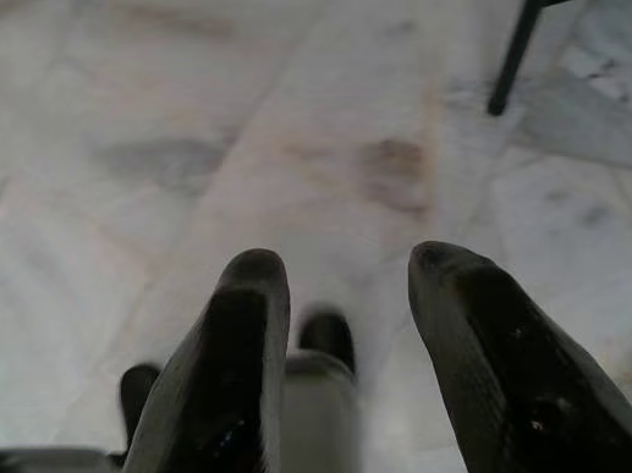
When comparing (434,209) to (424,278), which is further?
(434,209)

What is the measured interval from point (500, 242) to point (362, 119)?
0.793 ft

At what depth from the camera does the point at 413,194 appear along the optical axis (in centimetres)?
65.1

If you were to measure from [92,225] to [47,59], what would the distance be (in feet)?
1.046

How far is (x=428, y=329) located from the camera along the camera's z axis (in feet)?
0.304

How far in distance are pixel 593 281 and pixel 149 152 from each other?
0.616 m

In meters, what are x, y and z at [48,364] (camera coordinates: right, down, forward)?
(-0.368, 0.176, 0.674)

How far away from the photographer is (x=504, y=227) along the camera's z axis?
0.637m

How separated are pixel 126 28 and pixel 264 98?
0.291 m

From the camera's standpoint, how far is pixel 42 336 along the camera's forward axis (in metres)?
0.680

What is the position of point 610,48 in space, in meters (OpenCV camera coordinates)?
(0.389, -0.249, 0.648)

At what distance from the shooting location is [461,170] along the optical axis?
25.52 inches

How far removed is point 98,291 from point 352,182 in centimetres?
37.9

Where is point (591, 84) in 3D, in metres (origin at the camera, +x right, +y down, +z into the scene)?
(0.361, -0.199, 0.646)

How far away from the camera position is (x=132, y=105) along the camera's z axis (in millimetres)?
732

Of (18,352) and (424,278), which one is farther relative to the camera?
(18,352)

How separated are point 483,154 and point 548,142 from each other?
0.277 ft

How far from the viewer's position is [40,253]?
0.694 metres

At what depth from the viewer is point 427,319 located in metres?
0.093

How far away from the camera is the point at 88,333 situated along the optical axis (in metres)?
0.671
